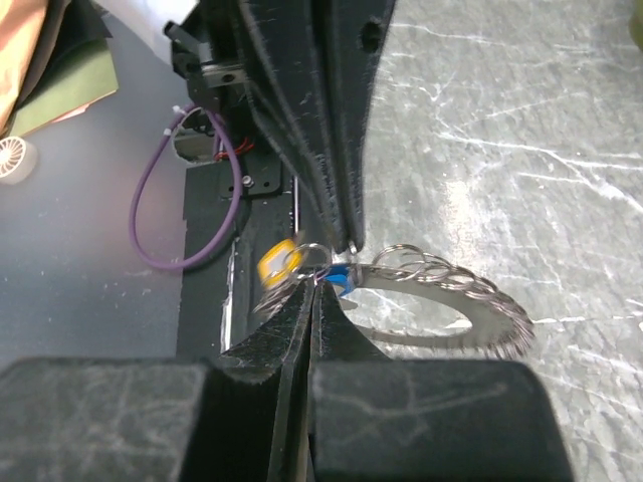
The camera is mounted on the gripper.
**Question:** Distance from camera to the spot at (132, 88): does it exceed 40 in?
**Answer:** No

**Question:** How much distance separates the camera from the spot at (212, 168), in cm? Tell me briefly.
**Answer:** From the viewpoint of this photo, the spot at (212, 168) is 44.7 cm away.

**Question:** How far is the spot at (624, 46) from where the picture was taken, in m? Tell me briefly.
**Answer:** Measured from the camera, the spot at (624, 46) is 0.405 m away.

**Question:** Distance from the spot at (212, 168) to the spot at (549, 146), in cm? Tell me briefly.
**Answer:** Between the spot at (549, 146) and the spot at (212, 168), the distance is 35.3 cm.

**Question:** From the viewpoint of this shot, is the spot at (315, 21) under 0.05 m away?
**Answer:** No

